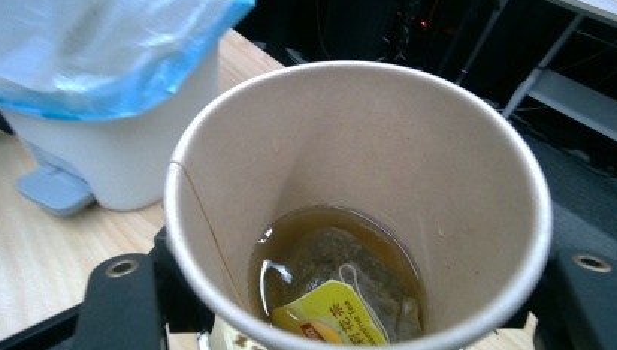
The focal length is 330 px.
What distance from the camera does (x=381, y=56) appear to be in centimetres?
183.6

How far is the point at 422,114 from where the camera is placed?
9.6 cm

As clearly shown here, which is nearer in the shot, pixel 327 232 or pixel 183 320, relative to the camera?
pixel 183 320

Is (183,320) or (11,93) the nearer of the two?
(183,320)

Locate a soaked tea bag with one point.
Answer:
[330, 266]

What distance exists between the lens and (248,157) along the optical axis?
0.101m

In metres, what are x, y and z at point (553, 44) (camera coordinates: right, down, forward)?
(1.215, -0.648, 1.602)

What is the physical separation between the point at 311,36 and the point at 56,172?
165.4 centimetres

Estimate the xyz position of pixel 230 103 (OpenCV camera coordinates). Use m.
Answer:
(-0.021, -0.019, 0.087)

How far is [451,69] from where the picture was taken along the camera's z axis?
2115 mm

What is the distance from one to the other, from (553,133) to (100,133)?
2.255 metres

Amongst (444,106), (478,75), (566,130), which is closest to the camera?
(444,106)

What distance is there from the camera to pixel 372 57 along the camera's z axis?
174.8 centimetres

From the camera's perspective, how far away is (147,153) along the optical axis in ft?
1.007

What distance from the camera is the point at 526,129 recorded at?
6.237 ft

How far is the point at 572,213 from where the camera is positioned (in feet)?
4.875

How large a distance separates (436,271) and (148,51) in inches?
8.75

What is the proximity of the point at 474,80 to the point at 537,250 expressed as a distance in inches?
90.76

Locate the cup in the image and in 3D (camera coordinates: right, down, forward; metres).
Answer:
(350, 166), at (0.017, -0.003, 0.132)
